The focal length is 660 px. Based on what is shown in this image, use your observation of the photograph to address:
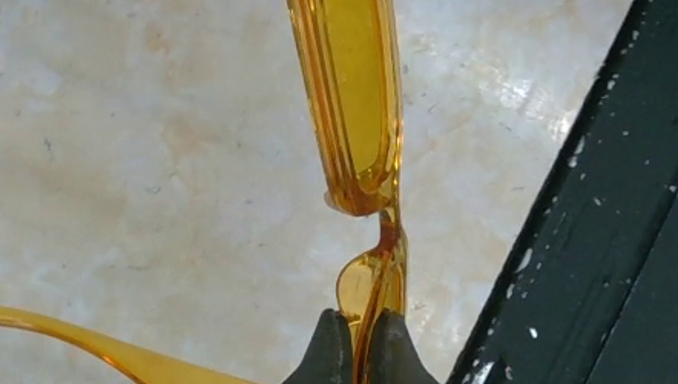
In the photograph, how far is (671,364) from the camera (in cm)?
35.1

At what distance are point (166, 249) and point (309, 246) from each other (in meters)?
0.07

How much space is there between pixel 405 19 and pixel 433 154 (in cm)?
7.0

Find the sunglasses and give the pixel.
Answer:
[355, 59]

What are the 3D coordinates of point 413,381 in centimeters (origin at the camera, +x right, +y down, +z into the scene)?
(1.1, 2.9, 9.8)

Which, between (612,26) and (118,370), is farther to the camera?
(612,26)

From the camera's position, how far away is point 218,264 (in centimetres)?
33.2

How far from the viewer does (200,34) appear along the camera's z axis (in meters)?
0.33

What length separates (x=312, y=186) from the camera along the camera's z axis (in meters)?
0.34

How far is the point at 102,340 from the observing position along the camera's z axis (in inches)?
12.81

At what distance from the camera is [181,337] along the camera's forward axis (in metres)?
0.33

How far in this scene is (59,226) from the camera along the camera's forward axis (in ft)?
1.06

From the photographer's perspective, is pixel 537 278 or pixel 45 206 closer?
pixel 45 206

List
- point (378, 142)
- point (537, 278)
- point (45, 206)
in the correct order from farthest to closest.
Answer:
point (537, 278) → point (45, 206) → point (378, 142)

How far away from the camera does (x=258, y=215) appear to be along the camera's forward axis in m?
0.33

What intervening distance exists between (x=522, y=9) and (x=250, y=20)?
5.52 inches

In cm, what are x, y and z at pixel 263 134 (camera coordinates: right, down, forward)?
(-3.7, -2.8, 33.5)

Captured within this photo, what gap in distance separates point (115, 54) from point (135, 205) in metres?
0.07
